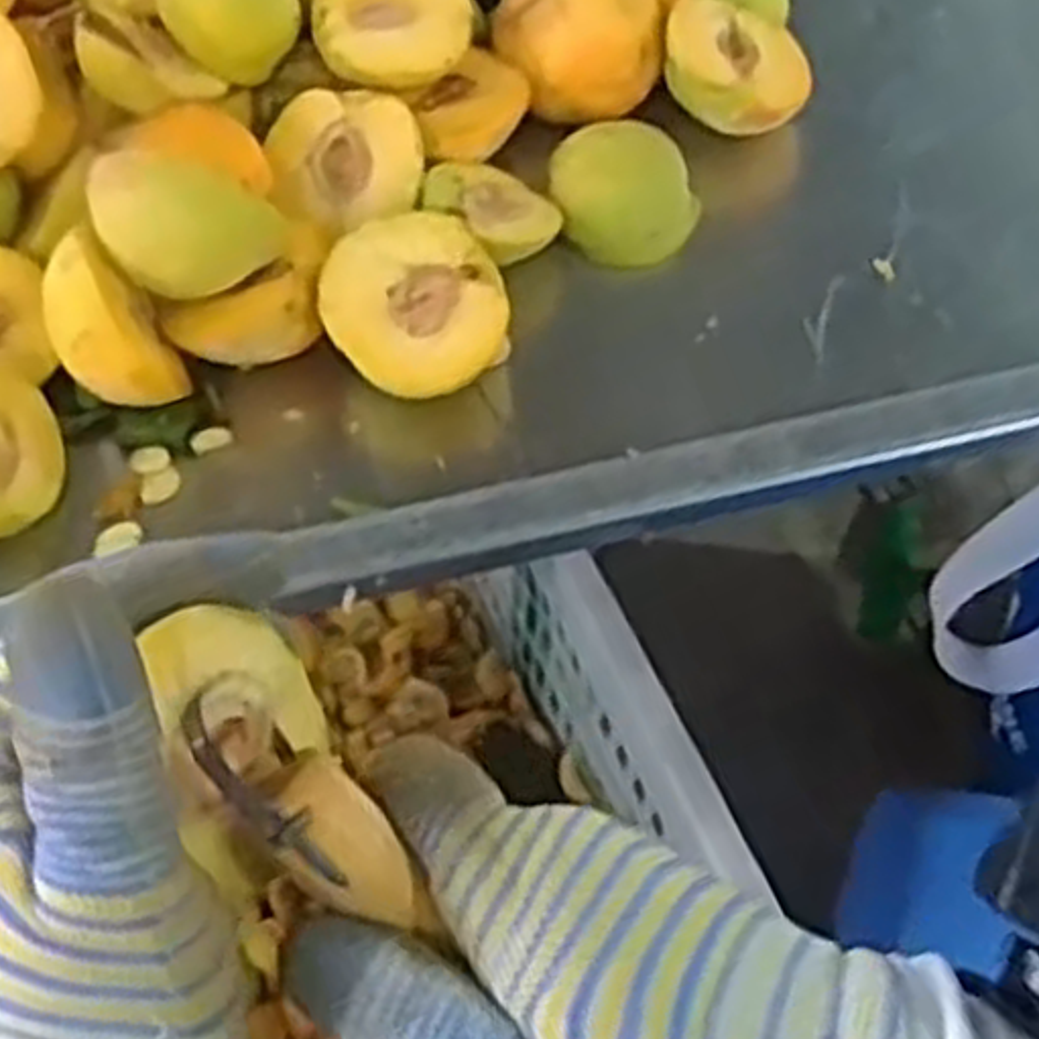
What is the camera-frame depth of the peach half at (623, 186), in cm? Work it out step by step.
Edge pixels: (550, 196), (697, 196)
Physical span across the line of sight: about 5.9 cm
Span in pixels = 697 - 550 = 147 px
Focal length: about 1420 px
Depth = focal length * physical span / span in pixels = 1420 * 5.9 / 147 = 57.0 cm
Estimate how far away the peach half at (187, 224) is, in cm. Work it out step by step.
Edge pixels: (89, 222), (287, 222)
Physical span across the line of sight: about 6.9 cm
Span in pixels = 287 - 89 = 198 px
Depth = focal length * physical span / span in pixels = 1420 * 6.9 / 198 = 49.5 cm
